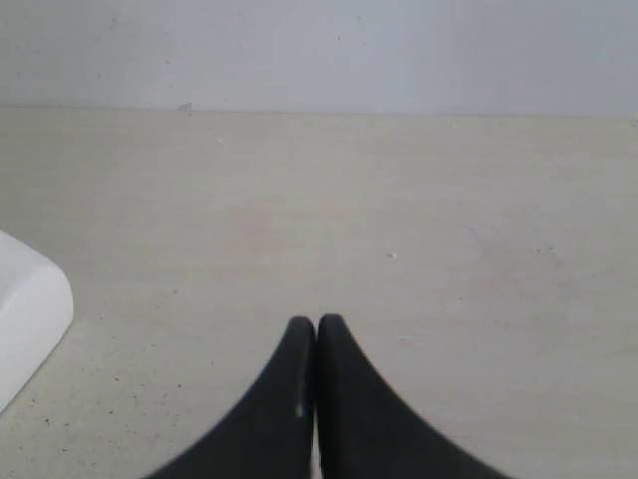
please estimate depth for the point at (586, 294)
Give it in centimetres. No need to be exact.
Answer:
42
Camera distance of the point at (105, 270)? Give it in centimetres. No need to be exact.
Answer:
44
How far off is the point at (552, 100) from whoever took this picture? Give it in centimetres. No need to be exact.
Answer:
69
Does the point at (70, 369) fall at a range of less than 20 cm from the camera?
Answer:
nope
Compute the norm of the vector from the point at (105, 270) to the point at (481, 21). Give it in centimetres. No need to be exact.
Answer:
53
